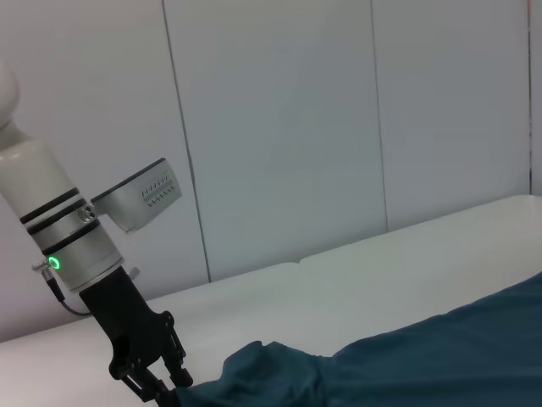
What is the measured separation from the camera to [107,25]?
30.37 inches

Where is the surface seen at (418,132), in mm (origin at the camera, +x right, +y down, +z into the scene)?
(291, -148, 1049)

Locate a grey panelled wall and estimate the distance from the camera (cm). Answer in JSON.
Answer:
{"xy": [280, 127], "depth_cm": 92.0}

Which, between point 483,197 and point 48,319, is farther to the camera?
point 483,197

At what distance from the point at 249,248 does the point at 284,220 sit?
0.084 metres

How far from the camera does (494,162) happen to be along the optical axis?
1148mm

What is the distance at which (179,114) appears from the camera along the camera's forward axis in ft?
2.759

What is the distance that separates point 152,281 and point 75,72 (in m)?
0.355

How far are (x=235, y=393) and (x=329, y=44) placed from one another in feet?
2.079

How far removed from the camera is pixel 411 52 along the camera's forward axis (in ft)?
3.275

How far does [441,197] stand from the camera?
1112 millimetres

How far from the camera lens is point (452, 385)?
0.516m

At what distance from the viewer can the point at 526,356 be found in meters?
0.555

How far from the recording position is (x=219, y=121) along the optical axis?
87.1 centimetres

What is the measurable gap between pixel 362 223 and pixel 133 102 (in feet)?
1.648

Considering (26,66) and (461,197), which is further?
(461,197)

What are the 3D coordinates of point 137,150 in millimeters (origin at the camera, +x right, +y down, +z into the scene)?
(-221, -88, 825)

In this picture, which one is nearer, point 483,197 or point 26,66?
point 26,66
